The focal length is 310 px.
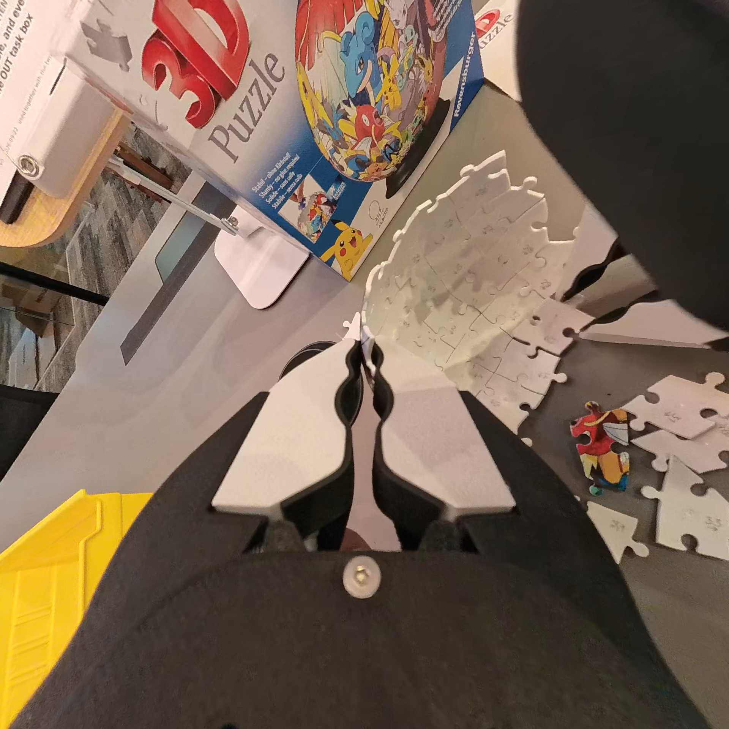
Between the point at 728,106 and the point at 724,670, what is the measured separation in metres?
0.209

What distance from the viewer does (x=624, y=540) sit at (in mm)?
145

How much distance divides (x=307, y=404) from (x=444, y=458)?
4.1 cm

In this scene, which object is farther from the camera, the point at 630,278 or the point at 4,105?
the point at 4,105

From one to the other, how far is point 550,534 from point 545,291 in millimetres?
156

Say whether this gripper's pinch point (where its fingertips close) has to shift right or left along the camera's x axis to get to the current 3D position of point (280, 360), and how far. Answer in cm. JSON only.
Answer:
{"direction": "left", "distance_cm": 8.1}

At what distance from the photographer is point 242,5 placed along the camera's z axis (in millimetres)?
133

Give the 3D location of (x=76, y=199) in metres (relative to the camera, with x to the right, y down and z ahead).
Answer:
(-0.201, -0.115, 0.213)

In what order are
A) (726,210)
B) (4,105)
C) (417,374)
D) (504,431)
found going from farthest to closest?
(4,105), (417,374), (504,431), (726,210)

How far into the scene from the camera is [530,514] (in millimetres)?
62

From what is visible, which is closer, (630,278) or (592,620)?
(592,620)

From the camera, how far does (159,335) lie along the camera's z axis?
428 millimetres

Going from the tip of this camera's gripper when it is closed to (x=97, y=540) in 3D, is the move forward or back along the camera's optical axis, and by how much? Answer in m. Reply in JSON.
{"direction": "forward", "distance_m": 0.072}

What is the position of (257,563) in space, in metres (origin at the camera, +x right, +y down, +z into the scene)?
(-0.018, 0.033, 0.051)

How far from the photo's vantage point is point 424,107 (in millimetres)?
220

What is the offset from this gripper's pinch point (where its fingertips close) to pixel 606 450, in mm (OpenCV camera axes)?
(121, 53, 10)

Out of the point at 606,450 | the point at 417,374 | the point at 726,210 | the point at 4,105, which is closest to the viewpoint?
the point at 726,210

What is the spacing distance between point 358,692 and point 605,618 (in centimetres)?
3.9

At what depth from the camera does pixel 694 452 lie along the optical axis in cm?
13.9

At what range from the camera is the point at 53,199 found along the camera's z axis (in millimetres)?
211

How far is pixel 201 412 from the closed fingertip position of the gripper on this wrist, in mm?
276

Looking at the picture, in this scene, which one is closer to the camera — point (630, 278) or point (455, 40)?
point (630, 278)

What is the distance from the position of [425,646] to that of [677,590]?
17.0cm

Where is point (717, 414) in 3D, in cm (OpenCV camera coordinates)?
(16.0, 2.3, 13.9)

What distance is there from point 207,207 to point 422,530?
1.679 feet

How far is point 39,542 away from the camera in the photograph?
267mm

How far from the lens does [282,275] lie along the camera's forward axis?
0.315 meters
